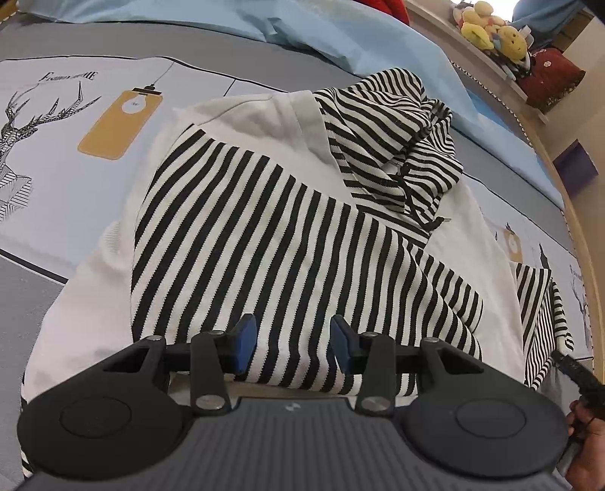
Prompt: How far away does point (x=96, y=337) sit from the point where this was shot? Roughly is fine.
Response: ~15 centimeters

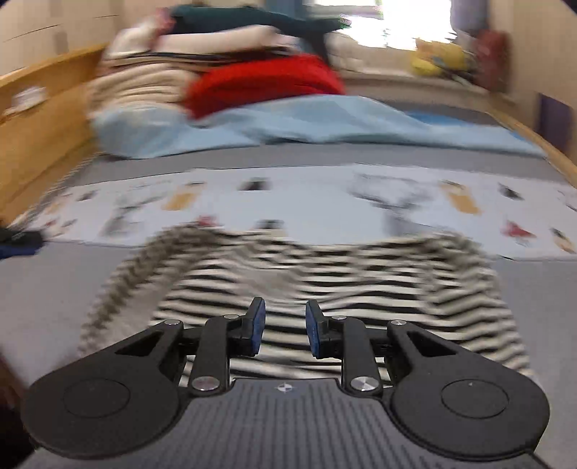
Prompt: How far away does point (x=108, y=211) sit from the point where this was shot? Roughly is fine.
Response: ~60 centimeters

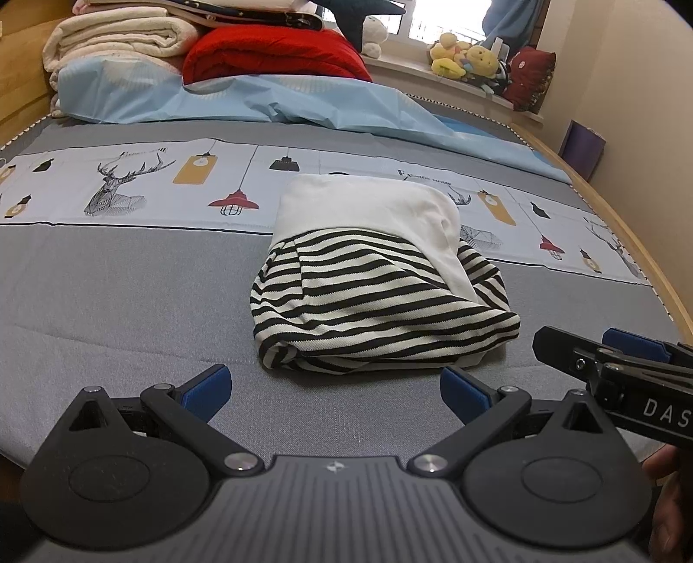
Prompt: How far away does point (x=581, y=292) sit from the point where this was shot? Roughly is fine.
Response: ~47 centimeters

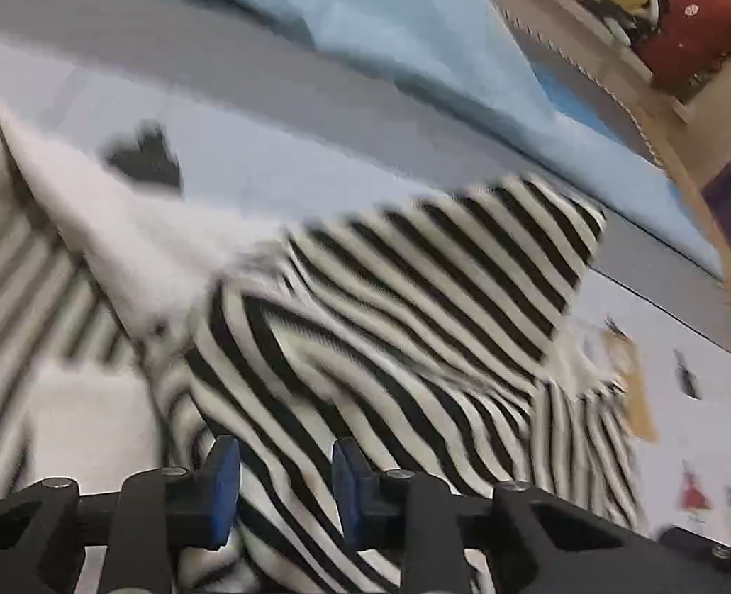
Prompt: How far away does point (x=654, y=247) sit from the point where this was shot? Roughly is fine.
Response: ~72 centimeters

